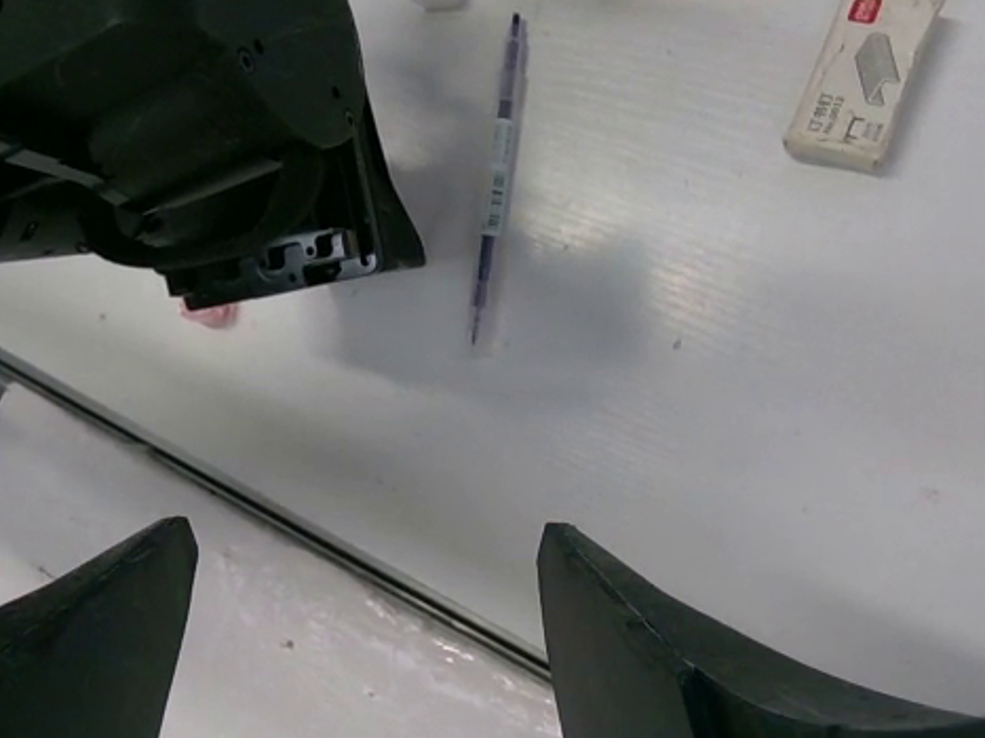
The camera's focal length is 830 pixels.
Query: Please report the left/right offset of the white eraser seen at [884, 24] from the gripper.
(1) 167 millimeters to the right (2) 167 millimeters to the left
Result: (1)
Query: Suppose you drive the end effector forward by 90 millimeters. Would you still come up short of the white eraser seen at [884, 24]?
(1) No (2) Yes
Result: (2)
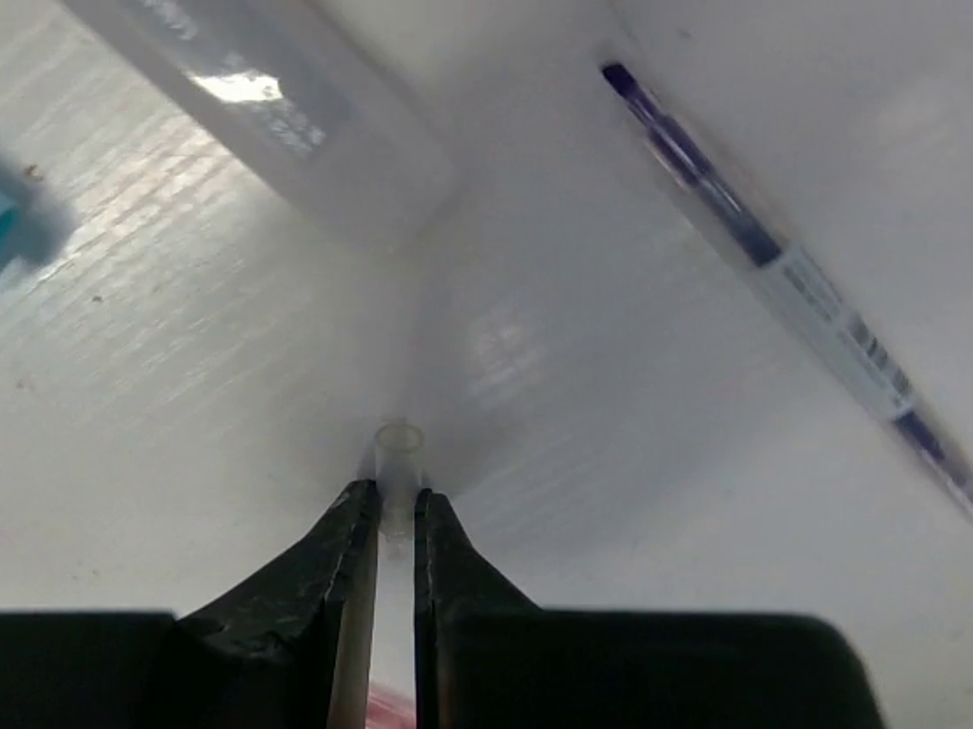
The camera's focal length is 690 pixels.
Query: Please report the left/right offset of the pen from the gripper.
(1) 77 millimeters to the left (2) 77 millimeters to the right
Result: (2)
Query: Suppose you drive the end effector forward by 40 millimeters. Would you still come up short of the pen?
(1) No (2) Yes
Result: (1)
